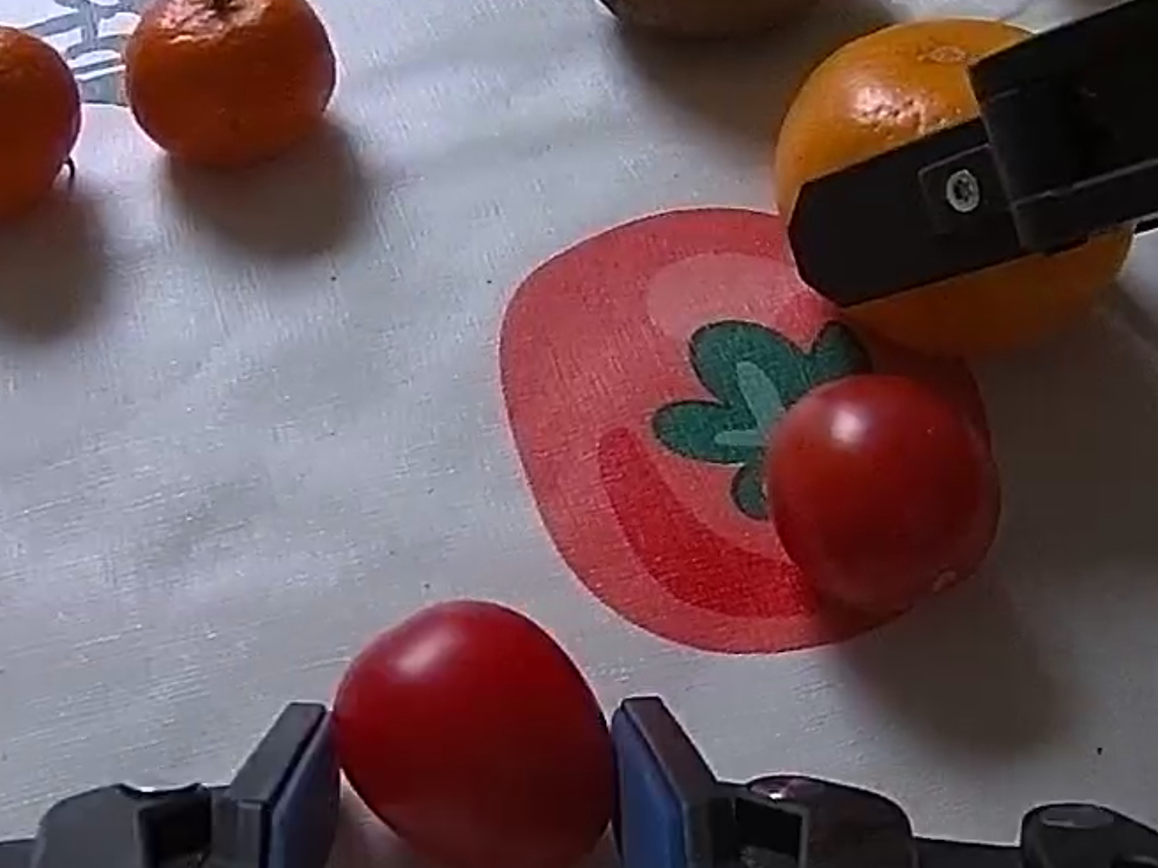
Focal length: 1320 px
[request] If you stood in front of the camera looking at it, would the white printed cloth at (76, 488) be on your left?
[reply] no
[request] With sorted(objs, key=lambda o: o.x), would the white printed cloth at (76, 488) appear before or after a detection at the image's centre column?
[reply] before
